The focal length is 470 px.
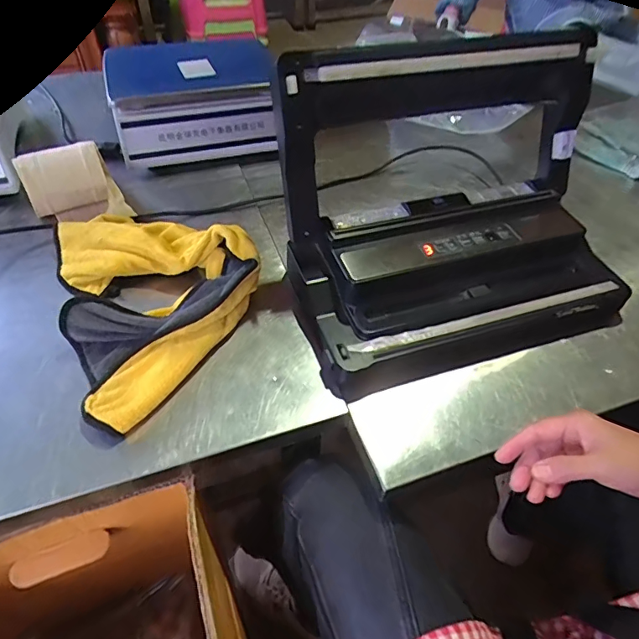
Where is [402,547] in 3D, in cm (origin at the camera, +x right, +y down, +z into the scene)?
(7.8, 21.5, 44.3)

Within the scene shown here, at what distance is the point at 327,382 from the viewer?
0.51 metres

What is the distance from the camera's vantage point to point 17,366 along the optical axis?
518 millimetres

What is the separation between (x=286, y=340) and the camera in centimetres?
54.4

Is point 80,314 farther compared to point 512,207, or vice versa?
point 512,207

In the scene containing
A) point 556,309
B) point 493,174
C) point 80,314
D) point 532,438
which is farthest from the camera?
point 493,174

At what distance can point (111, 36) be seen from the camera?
6.018 ft

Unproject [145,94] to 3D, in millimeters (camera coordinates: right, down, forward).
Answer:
(-261, -338, 704)

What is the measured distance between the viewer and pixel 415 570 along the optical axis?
43.4 cm

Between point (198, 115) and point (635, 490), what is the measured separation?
0.73 metres

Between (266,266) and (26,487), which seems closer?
(26,487)

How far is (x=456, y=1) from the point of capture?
5.270 ft

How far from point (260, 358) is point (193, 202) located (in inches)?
13.62

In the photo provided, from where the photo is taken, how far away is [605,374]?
0.54 metres

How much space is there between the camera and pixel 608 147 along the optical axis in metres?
0.84

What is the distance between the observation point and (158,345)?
0.50 meters

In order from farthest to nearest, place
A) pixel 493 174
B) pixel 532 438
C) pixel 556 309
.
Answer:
pixel 493 174, pixel 556 309, pixel 532 438

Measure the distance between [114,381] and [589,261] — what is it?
580 mm

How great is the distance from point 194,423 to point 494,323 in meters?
0.35

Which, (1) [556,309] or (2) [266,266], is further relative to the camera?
(2) [266,266]

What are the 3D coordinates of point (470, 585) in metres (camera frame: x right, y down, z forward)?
(0.285, 0.502, 0.885)

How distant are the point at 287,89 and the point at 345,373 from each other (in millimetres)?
290

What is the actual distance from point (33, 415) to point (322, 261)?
0.35 metres
